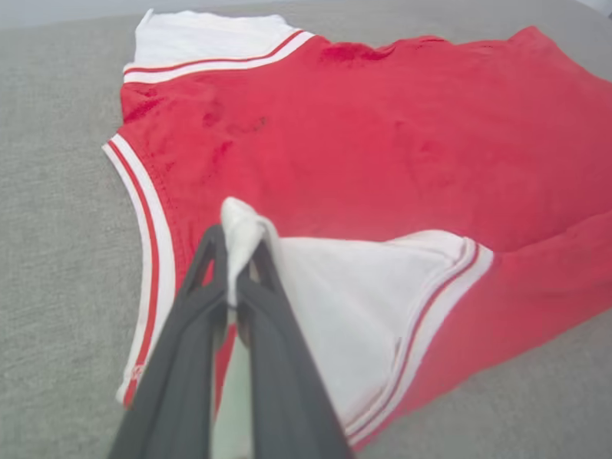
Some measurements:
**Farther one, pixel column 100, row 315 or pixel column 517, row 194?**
pixel column 517, row 194

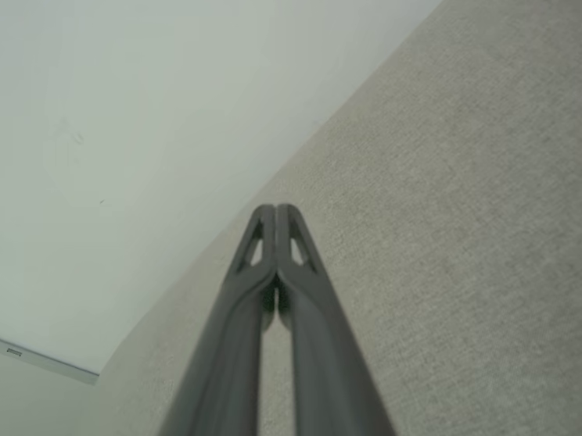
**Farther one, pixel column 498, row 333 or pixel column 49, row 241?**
pixel column 49, row 241

